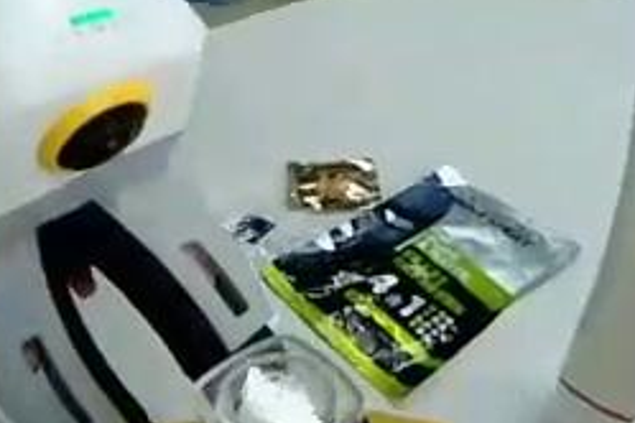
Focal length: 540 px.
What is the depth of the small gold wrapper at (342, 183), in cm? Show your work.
Actual span ≈ 6.2 cm
Opposite edges: (288, 187), (377, 182)
Span in the image = √((377 - 288)² + (187 - 182)²) = 89 px
Distance from the camera = focal length · actual span / span in the image = 540 · 6.2 / 89 = 37.6 cm
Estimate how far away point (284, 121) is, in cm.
45.9
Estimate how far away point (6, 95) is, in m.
0.084
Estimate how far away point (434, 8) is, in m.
0.733
